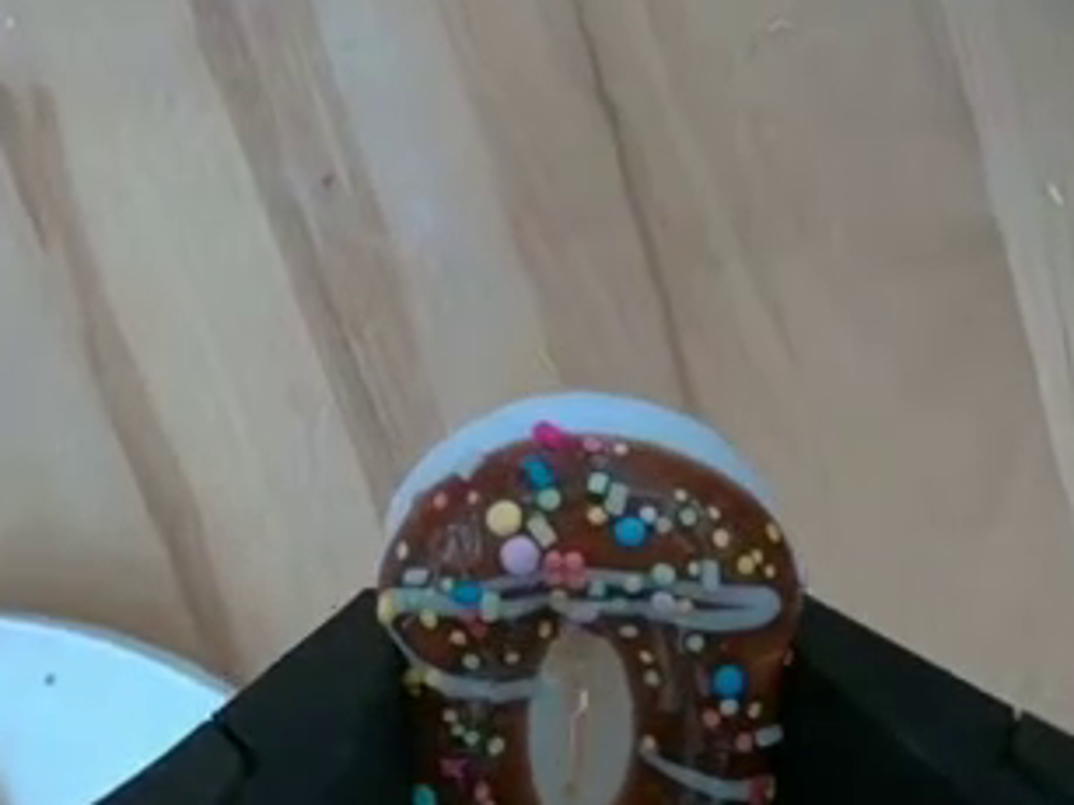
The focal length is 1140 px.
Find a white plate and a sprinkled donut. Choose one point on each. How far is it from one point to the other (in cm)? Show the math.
White plate: at (54, 701), depth ≈ 25.1 cm
Sprinkled donut: at (592, 568), depth ≈ 8.5 cm
Offset across the image ≈ 11.3 cm
Depth offset = 25.1 - 8.5 = 16.6 cm
Straight-line distance = sqrt(offset across the image^2 + depth offset^2) = sqrt(11.3^2 + 16.6^2) = 20.1 cm
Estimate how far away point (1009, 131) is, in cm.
22.2
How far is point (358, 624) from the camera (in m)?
0.093
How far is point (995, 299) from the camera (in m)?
0.230
